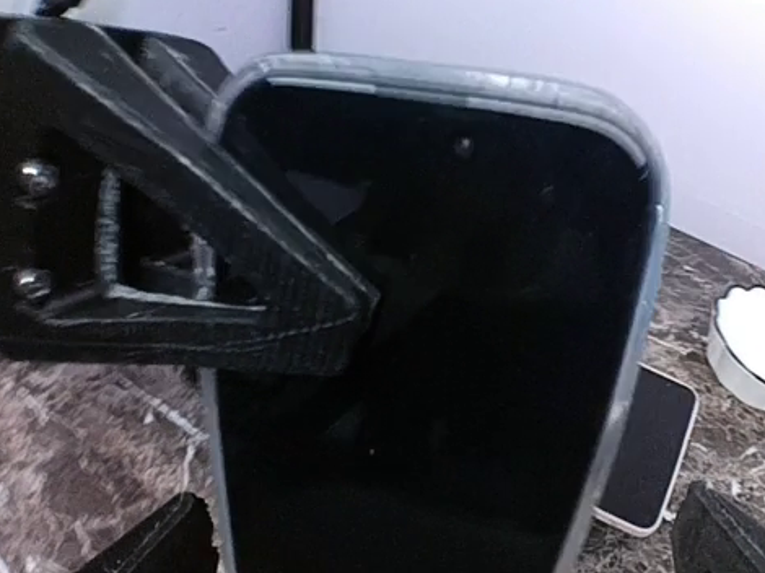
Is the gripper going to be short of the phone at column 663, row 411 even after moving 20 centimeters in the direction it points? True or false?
True.
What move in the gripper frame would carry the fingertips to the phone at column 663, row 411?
17.4 centimeters to the right, then 20.7 centimeters down, then 25.4 centimeters forward.
